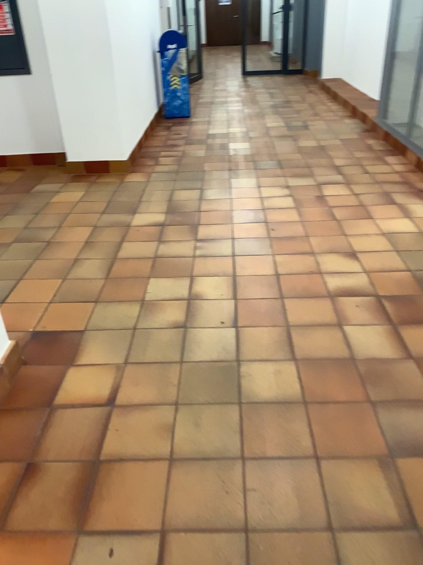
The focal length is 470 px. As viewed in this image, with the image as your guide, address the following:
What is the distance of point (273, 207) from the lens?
3555 millimetres

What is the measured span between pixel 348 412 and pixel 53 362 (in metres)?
1.25

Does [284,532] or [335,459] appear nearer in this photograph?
[284,532]

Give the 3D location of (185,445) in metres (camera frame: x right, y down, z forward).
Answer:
(-0.09, 0.59, 1.65)

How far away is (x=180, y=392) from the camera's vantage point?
1.88m

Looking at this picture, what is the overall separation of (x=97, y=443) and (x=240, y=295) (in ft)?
3.66

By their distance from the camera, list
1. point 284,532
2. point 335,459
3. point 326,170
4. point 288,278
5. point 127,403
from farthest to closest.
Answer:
point 326,170 → point 288,278 → point 127,403 → point 335,459 → point 284,532

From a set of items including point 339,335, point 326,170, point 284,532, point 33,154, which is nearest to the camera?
point 284,532

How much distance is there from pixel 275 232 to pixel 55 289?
1465mm

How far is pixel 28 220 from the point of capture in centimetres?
352

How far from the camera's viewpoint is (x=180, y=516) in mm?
1416

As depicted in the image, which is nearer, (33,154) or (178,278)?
(178,278)

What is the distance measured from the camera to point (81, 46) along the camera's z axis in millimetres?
3953

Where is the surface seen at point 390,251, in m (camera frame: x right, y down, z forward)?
(1.09, -0.15, 2.86)

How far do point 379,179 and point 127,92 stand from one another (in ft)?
7.75

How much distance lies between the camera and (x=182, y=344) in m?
2.16

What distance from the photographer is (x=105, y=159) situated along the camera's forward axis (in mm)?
4387

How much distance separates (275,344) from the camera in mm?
2129

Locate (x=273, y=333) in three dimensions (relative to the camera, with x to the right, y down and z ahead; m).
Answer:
(0.29, 0.27, 2.20)

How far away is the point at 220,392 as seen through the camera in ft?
6.14

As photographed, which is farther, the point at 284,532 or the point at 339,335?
the point at 339,335

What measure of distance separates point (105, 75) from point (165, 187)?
1095 millimetres

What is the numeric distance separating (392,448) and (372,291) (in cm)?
103
